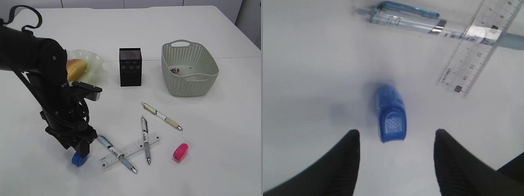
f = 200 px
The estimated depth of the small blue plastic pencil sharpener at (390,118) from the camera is 5.1 inches.
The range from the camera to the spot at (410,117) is 6.8 inches.
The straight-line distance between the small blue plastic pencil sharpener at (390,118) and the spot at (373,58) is 1.9 inches.
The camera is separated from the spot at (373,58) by 5.9 inches.
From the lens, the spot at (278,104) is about 5.9 inches away.
